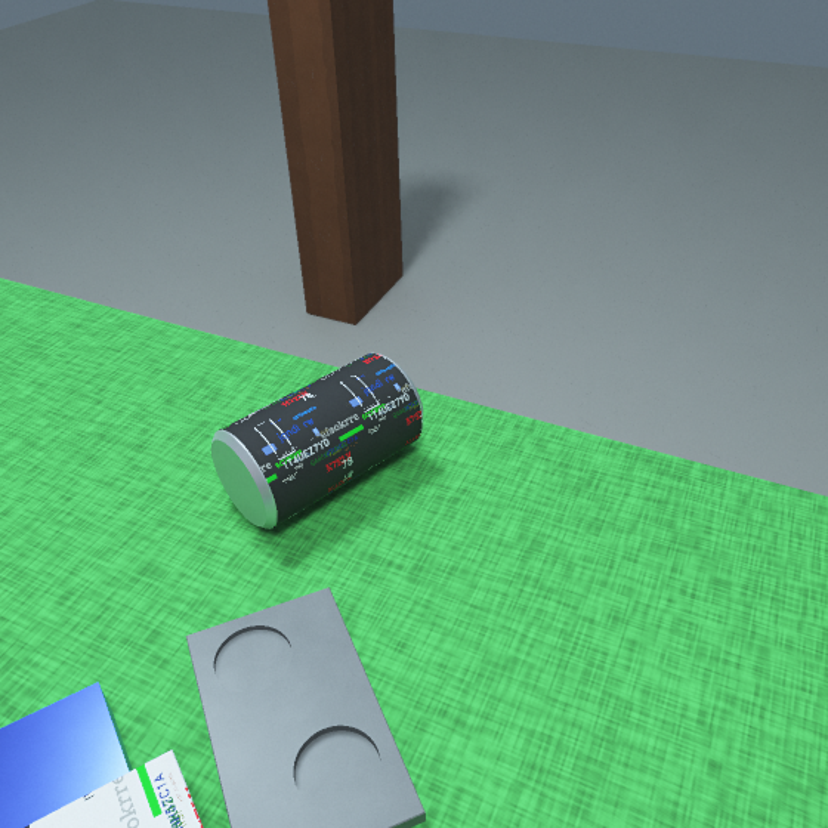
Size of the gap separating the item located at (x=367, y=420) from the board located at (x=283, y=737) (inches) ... 1.9
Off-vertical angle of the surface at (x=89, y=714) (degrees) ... 90
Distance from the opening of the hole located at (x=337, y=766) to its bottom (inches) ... 0.2
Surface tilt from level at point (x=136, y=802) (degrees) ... 8
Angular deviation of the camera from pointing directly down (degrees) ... 51
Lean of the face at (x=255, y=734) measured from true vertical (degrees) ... 90
